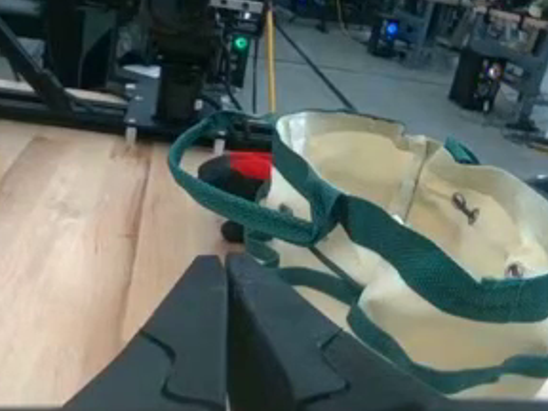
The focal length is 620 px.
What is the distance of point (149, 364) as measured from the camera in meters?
0.065

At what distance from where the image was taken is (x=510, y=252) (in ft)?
1.059

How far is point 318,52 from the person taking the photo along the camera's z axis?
6.400 m

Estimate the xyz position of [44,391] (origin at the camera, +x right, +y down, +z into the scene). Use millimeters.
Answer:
(-124, 101, 322)

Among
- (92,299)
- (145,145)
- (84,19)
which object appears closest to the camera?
(92,299)

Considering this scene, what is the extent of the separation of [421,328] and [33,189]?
1.341 feet

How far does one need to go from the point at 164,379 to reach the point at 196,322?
0.014 meters

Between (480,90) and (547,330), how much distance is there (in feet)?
18.324

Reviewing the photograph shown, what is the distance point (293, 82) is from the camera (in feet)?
17.148

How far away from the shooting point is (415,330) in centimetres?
24.6

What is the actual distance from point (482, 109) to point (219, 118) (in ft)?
17.793

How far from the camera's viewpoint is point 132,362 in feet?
0.212

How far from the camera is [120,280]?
17.13 inches

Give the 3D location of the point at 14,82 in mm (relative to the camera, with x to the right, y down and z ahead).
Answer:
(-351, -166, 779)

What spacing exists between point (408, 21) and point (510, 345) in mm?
6342

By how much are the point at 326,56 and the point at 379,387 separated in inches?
254.46

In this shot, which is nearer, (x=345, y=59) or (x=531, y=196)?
(x=531, y=196)

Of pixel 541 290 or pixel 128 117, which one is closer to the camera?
pixel 541 290

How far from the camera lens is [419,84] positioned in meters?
6.033

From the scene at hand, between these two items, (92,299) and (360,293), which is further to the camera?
(92,299)

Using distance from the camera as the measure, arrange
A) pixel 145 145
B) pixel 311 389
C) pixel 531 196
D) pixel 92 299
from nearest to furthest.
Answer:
pixel 311 389, pixel 531 196, pixel 92 299, pixel 145 145

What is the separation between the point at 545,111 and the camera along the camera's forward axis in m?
5.361

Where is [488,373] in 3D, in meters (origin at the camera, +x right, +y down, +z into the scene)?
(0.078, 0.063, 0.251)
